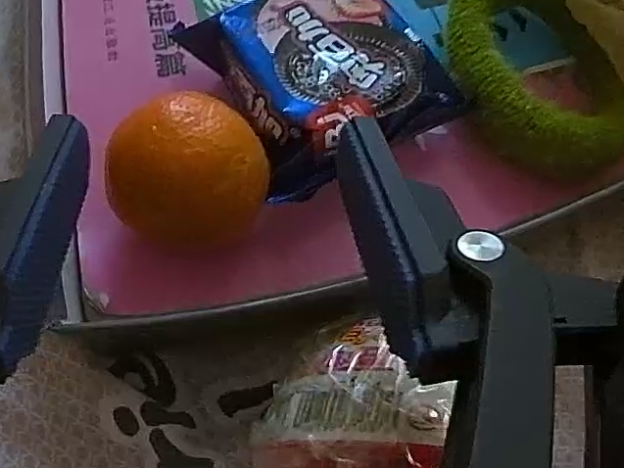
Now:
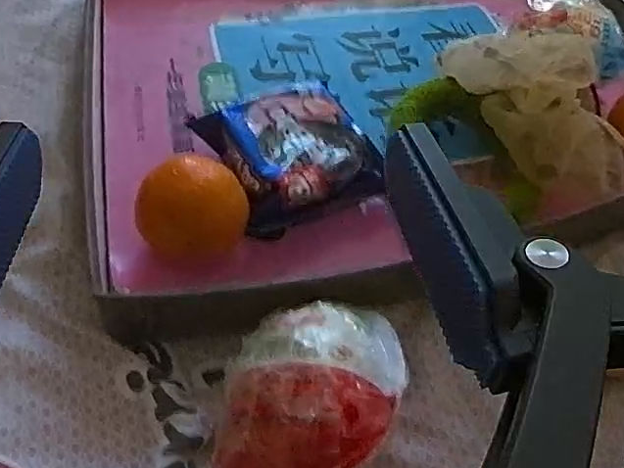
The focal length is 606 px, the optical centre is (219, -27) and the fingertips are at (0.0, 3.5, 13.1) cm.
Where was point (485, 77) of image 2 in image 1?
out of view
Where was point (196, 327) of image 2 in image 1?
[206, 332]
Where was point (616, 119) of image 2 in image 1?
out of view
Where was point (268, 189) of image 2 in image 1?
[296, 136]
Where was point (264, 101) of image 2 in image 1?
out of view
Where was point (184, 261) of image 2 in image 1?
[182, 249]
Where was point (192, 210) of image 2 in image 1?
[184, 191]
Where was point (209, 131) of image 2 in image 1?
[204, 46]
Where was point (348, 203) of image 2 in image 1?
[405, 143]
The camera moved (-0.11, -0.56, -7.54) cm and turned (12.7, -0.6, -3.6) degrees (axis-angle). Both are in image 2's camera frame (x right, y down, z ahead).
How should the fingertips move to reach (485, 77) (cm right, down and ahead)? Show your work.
In image 1: out of view, so can't triangulate
Depth by eye ≈ 22.9 cm
Right of the camera ≈ 10.9 cm
Down from the camera ≈ 4.3 cm
Offset = (right, down, depth) − fingertips = (10.9, 4.3, 22.9) − (0.0, 3.5, 13.1) = (10.9, 0.8, 9.8) cm
Between the fingers? no
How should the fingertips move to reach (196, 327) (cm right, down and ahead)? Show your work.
In image 1: (206, 332)
Lens distortion: significant, but it mostly cancels in the depth
Without the rotation = (206, 332) rotated by (-12.7, 0.6, 3.6) degrees = (179, 543)
Disparity in y = 543 − 327 = 216 px
Pixels from centre = 543 − (-27) = 570 px
Depth = (focal length × move down − pixels from centre × move ahead) / disparity = (606 × (-0.56) − 570 × (-7.54)) / 216 = (-339.36 − (-4297.8)) / 216 = 3958.44 / 216 = 18.3 cm
Right of the camera ≈ -0.8 cm
Down from the camera ≈ 12.2 cm
Offset = (right, down, depth) − fingertips = (-0.8, 12.2, 18.3) − (0.0, 3.5, 13.1) = (-0.8, 8.7, 5.2) cm
Between the fingers? no
